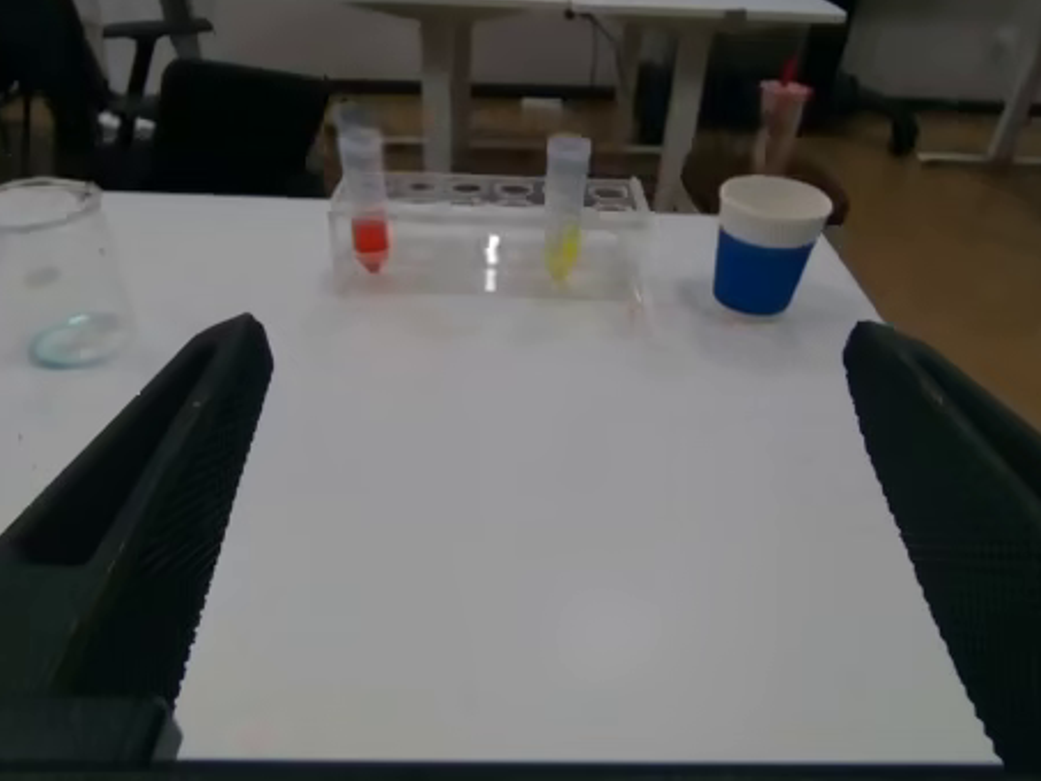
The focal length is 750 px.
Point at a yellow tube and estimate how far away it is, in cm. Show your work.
Position in the image: (561, 214)
Opposite edges: (560, 281), (569, 134)
Span in the image = sqrt((569 - 560)^2 + (281 - 134)^2) = 147 px
Actual span ≈ 11.1 cm
Depth = focal length * actual span / span in the image = 750 * 11.1 / 147 = 56.6 cm
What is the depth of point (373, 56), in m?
3.313
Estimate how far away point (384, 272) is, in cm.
58.7
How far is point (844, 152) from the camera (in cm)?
283.9
